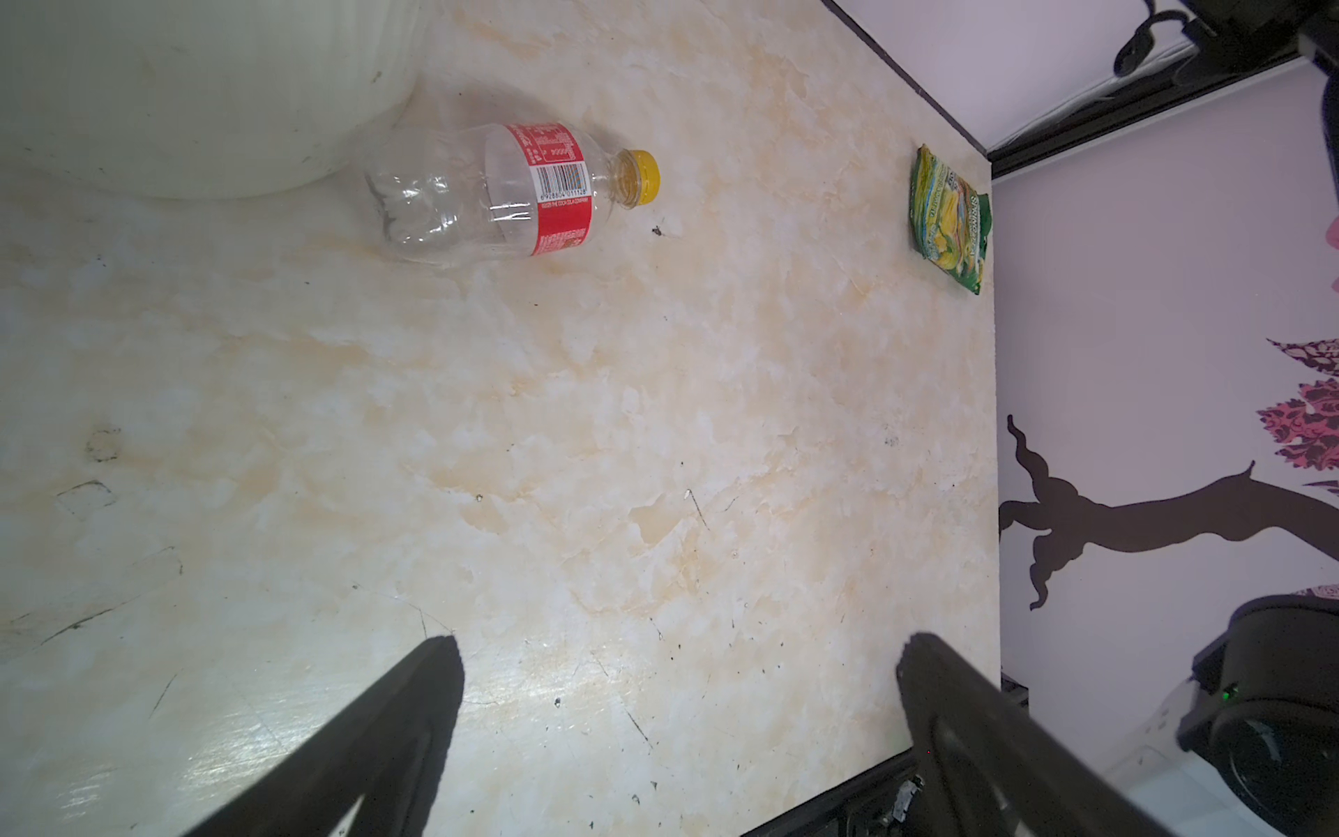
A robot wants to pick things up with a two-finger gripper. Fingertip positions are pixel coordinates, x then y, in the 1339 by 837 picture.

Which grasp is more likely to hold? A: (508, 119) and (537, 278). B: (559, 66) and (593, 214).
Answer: A

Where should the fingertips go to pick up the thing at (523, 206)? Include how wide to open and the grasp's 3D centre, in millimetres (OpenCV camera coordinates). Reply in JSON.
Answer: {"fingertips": [[508, 113], [548, 283]], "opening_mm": 87, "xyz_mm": [-82, -102, 256]}

